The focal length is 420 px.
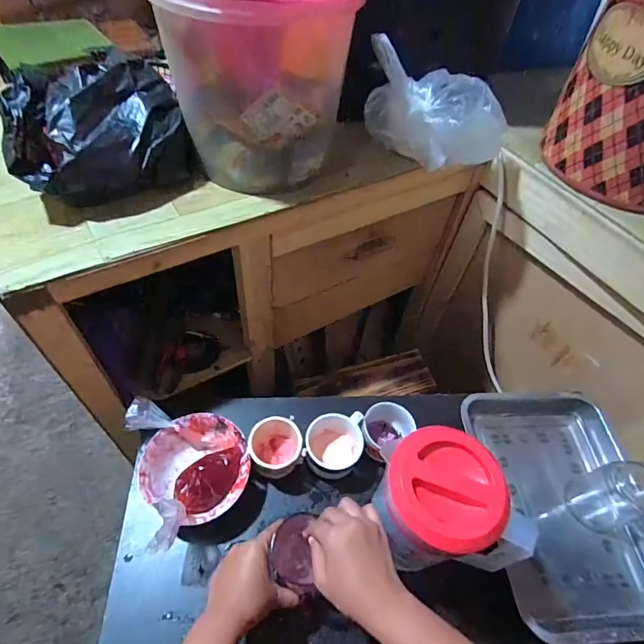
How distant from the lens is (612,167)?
2.035 ft

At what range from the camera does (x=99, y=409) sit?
69.1 centimetres

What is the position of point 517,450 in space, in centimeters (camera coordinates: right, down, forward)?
(33.3, 21.9, 71.0)

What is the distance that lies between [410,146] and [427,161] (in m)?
0.036

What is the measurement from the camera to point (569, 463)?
0.714m

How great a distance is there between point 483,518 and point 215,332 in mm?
571

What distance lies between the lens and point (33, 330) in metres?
0.519

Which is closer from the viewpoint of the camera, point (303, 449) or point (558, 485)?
point (303, 449)

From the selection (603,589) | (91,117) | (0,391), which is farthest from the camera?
(0,391)

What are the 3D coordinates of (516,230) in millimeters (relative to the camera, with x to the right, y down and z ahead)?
(364, -171, 781)

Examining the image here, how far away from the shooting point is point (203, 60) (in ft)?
1.560

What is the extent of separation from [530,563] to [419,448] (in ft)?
1.118

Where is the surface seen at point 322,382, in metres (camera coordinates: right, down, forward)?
(0.001, 0.128, 0.881)

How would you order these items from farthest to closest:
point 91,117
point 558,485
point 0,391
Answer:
1. point 0,391
2. point 558,485
3. point 91,117

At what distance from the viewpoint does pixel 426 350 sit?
1.086 m

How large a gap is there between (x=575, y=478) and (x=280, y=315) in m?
0.583

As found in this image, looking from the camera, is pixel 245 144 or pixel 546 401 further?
pixel 546 401

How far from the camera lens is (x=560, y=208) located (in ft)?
2.289

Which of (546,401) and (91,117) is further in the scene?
(546,401)

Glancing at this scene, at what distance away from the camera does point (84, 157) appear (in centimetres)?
50.6

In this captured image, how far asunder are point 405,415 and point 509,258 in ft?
1.311

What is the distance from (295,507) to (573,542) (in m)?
0.425

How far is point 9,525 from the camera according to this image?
4.226 ft
